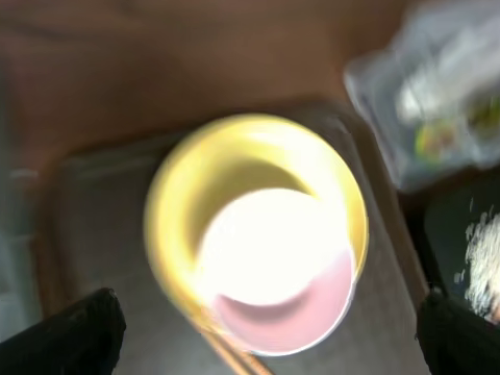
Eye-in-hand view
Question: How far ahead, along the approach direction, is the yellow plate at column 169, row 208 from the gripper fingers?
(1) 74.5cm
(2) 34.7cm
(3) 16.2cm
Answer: 3

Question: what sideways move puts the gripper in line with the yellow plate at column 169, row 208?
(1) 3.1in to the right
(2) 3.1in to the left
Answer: 2

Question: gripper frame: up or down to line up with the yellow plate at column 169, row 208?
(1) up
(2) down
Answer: 2

